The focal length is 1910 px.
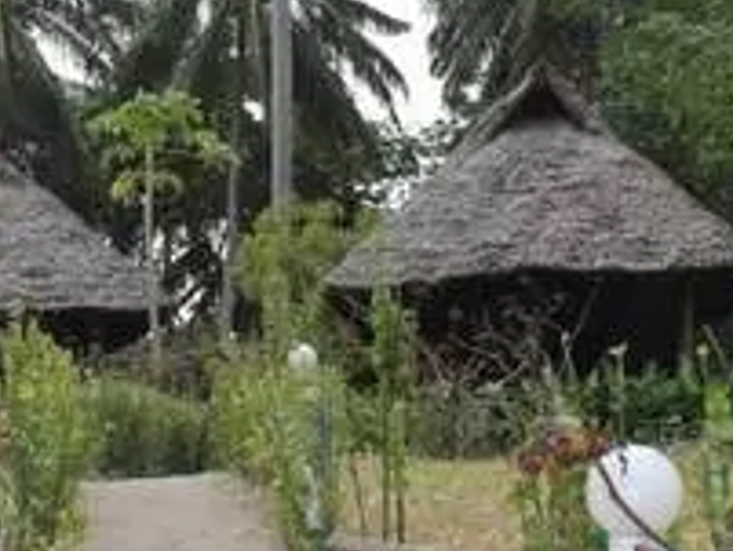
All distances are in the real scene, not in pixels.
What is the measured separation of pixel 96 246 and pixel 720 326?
6767 mm

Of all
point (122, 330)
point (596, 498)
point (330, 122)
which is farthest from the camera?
point (330, 122)

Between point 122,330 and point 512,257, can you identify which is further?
point 122,330

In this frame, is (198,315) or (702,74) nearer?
(702,74)

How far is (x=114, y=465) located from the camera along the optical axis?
14.6 m

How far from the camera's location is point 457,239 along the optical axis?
17029 millimetres

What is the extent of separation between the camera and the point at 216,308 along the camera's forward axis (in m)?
29.8

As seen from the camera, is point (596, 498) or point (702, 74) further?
point (702, 74)

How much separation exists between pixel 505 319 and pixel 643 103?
418 centimetres

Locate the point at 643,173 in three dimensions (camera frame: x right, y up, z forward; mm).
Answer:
(2541, 947, 17781)

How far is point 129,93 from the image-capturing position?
88.8 ft

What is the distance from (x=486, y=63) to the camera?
27.0 metres

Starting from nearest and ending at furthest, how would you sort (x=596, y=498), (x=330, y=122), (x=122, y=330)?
(x=596, y=498) → (x=122, y=330) → (x=330, y=122)

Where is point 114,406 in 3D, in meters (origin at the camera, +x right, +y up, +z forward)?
(-1.93, -1.01, 14.64)

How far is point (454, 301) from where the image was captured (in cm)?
1745

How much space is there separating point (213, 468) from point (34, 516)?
679 centimetres

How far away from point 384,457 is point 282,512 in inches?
18.3

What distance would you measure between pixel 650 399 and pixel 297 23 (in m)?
11.7

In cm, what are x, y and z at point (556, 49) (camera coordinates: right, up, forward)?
(255, 306, 2591)

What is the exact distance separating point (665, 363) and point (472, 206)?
7.78 feet

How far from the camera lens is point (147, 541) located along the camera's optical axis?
29.7ft

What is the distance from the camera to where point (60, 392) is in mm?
9109

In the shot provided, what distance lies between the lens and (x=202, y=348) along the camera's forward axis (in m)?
19.4
